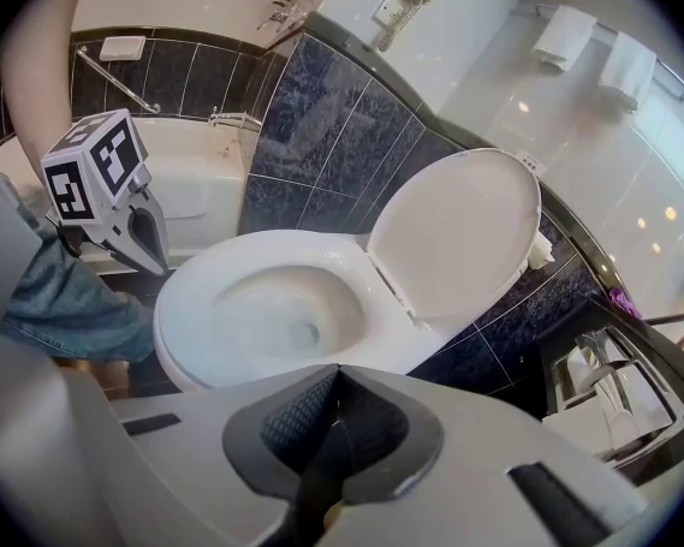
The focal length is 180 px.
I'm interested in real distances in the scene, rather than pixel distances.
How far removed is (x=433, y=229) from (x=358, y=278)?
0.731 feet

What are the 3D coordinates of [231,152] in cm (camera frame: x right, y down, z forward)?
(-44.2, -48.8, 58.2)

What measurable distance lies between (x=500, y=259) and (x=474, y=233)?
81 millimetres

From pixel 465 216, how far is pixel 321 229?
59.7 cm

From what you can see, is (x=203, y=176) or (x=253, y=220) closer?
(x=203, y=176)

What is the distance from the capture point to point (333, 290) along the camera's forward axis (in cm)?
48.0

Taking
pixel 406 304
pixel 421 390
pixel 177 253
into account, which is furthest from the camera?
pixel 177 253

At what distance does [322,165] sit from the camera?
1.849 ft

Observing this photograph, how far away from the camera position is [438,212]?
0.408m

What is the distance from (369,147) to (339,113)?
0.177m

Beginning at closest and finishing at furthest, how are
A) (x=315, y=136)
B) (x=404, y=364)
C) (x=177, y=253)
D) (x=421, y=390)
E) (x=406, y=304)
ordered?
(x=421, y=390) < (x=404, y=364) < (x=406, y=304) < (x=315, y=136) < (x=177, y=253)

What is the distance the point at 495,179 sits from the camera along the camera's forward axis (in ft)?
1.053

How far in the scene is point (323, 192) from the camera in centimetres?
66.2

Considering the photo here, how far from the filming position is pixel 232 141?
0.665 meters

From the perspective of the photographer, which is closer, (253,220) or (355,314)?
(355,314)

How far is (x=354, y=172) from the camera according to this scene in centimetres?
64.5

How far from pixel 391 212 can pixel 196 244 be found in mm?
708

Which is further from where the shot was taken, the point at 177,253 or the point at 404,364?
the point at 177,253

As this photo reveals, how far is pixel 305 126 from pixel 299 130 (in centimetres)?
2.0

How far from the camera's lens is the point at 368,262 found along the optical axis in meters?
0.471

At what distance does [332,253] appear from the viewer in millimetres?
450

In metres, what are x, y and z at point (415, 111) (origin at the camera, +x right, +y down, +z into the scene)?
(0.269, -0.594, 0.508)

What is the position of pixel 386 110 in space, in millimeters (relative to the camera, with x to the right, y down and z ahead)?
(149, -544, 476)
